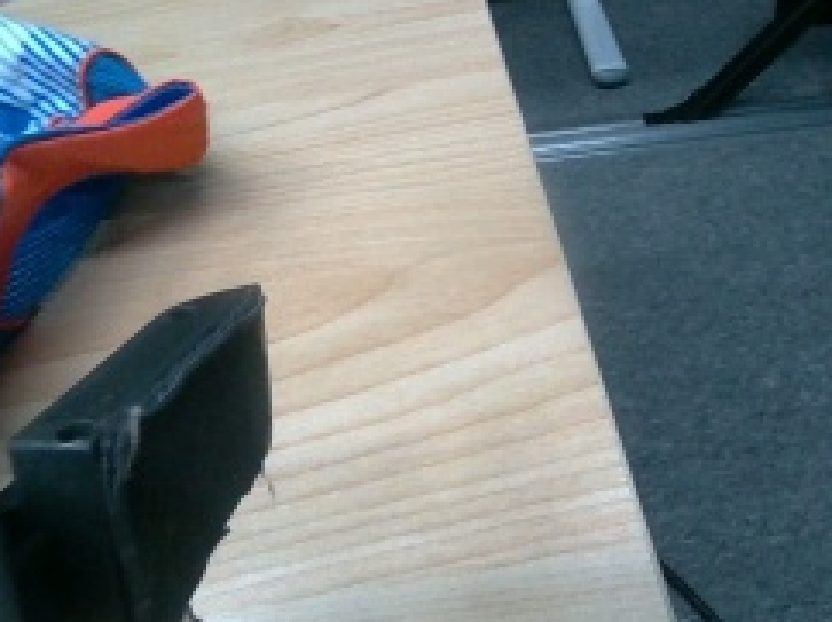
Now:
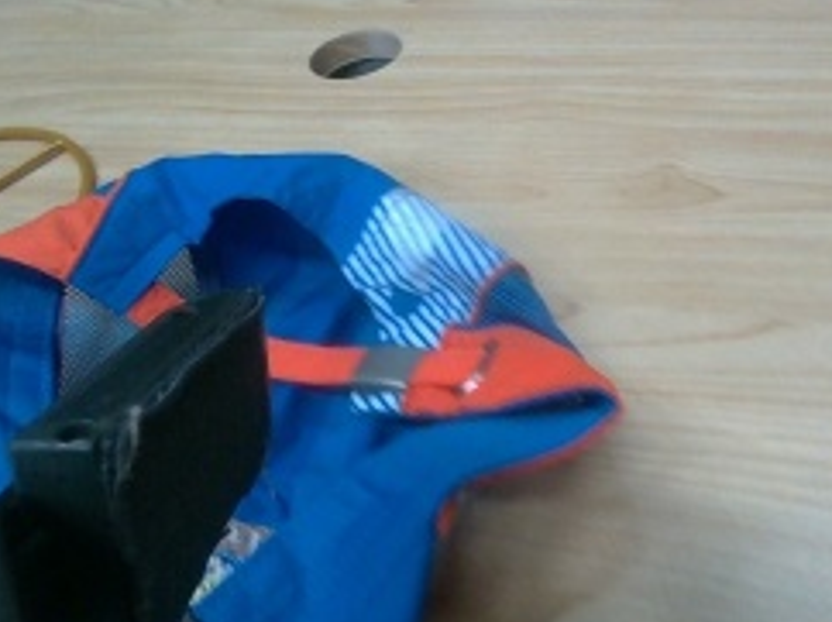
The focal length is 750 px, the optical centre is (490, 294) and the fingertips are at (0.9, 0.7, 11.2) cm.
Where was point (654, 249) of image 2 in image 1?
[278, 68]
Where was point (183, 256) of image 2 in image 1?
out of view
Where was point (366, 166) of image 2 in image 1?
out of view
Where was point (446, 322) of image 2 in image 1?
[53, 121]
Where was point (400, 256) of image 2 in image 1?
out of view
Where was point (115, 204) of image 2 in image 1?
out of view
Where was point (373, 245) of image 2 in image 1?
out of view
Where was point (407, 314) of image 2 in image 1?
[17, 131]
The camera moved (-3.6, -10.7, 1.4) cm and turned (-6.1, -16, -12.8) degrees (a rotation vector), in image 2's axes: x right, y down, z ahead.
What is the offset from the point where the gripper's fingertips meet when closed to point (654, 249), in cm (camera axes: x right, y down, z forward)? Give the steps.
In image 1: (278, 68)
Lens distortion: small
Corrected for the turn = (278, 68) rotated by (6.1, 16, 12.8) degrees = (552, -33)
Parallax in y = -33 - 249 = -282 px
Pixels from centre = -33 - 294 = -327 px
Depth = (focal length · move down - pixels from centre · move ahead) / parallax = (750 · (-10.7) - (-327) · 1.4) / (-282) = (-8025 - (-457.8)) / (-282) = -7567.2 / (-282) = 26.8 cm
Right of the camera = (x - centre x) · depth / focal length = (654 - 490) · 26.8 / 750 = 5.9 cm
Down from the camera = (y - centre y) · depth / focal length = (249 - 294) · 26.8 / 750 = -1.6 cm
Offset = (right, down, depth) - fingertips = (5.9, -1.6, 26.8) - (0.9, 0.7, 11.2) = (5.0, -2.3, 15.6) cm
Between the fingers? no
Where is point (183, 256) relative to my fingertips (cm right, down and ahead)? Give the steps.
In image 1: out of view, so can't triangulate
Depth by eye ≈ 24.7 cm
Right of the camera = (x - centre x) · depth / focal length = (183 - 490) · 24.7 / 750 = -10.1 cm
Down from the camera = (y - centre y) · depth / focal length = (256 - 294) · 24.7 / 750 = -1.3 cm
Offset = (right, down, depth) - fingertips = (-10.1, -1.3, 24.7) - (0.9, 0.7, 11.2) = (-11.0, -2.0, 13.5) cm
Between the fingers? no
